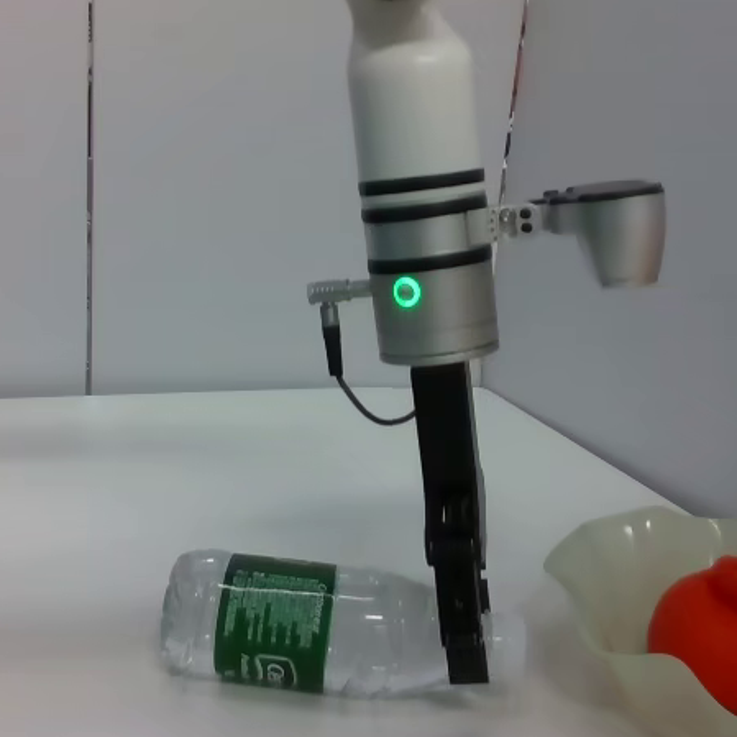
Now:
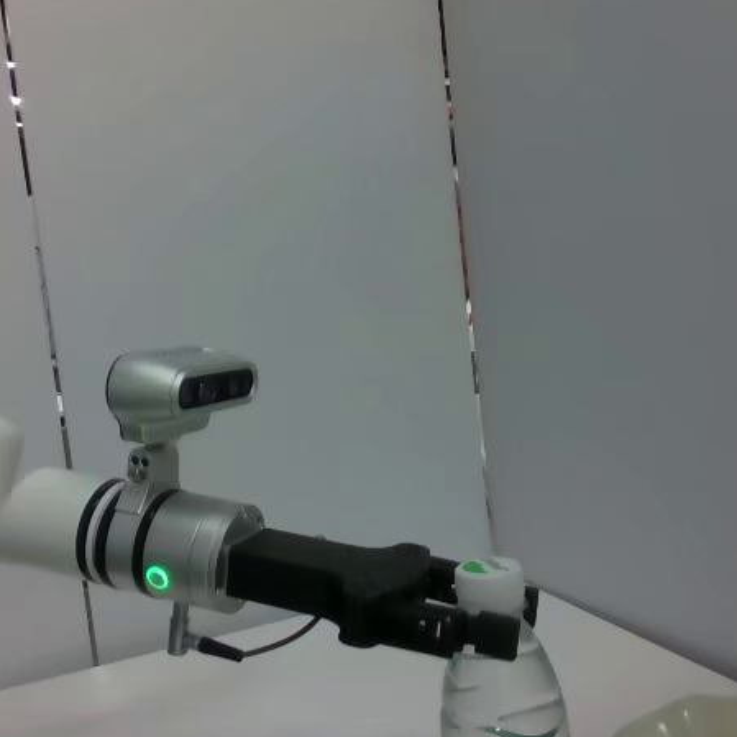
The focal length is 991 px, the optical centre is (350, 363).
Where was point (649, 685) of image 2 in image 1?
[608, 502]
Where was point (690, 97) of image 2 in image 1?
out of view
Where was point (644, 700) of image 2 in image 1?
[602, 513]
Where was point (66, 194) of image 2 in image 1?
out of view
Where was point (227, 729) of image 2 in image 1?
[212, 469]
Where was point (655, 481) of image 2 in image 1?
[659, 321]
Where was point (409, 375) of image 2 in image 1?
hidden
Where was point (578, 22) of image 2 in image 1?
out of view
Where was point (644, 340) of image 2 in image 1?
[684, 181]
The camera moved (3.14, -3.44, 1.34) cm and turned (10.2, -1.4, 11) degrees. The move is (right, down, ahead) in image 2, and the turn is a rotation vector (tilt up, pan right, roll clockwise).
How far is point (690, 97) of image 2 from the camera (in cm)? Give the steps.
In image 1: out of view, so can't triangulate
Depth ≈ 69.8 cm
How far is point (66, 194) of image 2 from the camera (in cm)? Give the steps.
In image 1: out of view, so can't triangulate
Depth ≈ 87.1 cm
